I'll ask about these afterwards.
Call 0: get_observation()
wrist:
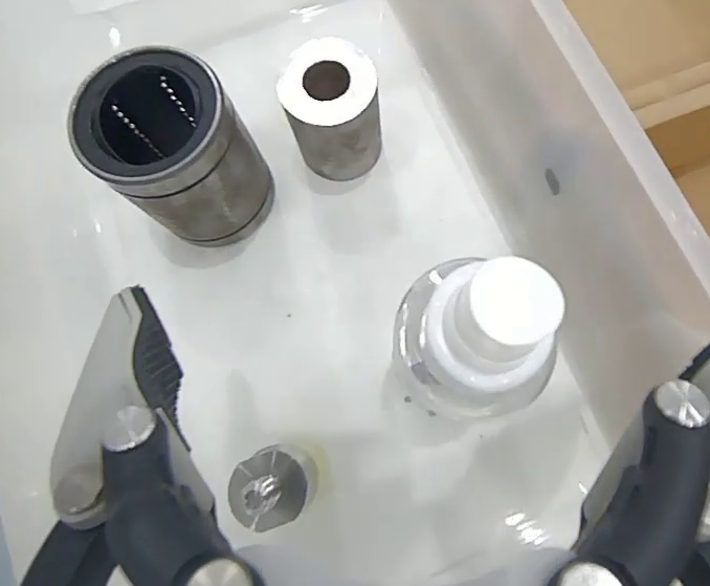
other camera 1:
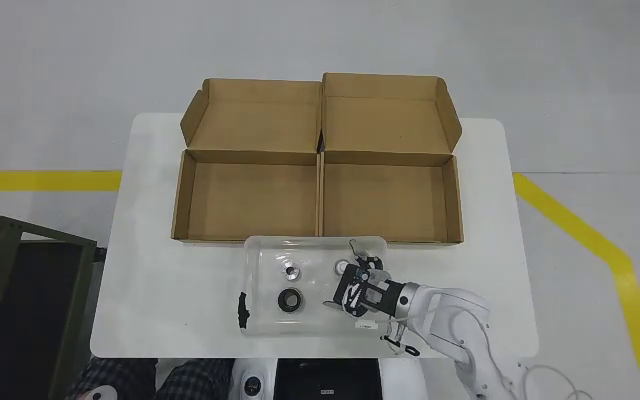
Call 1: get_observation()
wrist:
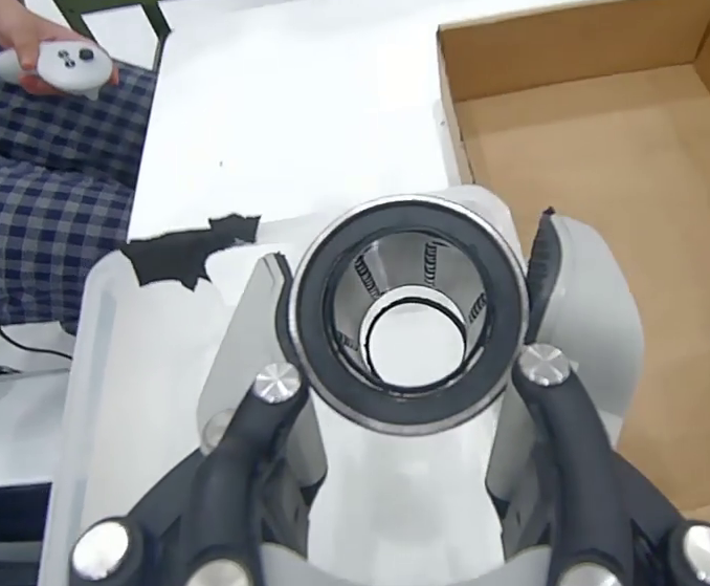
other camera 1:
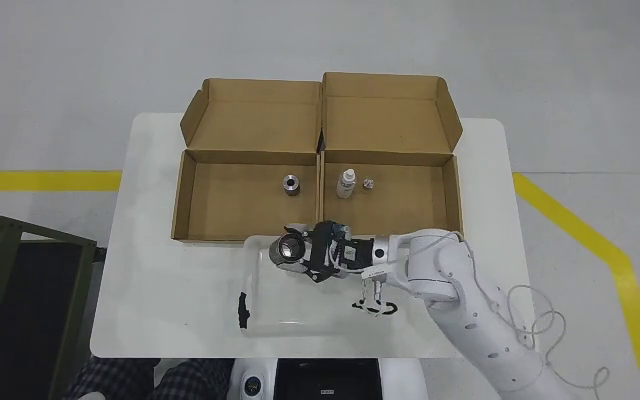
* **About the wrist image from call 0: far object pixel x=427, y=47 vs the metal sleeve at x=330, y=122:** Pixel x=427, y=47
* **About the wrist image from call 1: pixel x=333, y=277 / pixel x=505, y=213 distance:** 13.4cm
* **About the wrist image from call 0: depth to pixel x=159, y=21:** 23.4cm
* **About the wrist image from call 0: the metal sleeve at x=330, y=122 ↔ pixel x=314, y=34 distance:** 9.6cm
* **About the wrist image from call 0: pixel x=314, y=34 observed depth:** 24.9cm
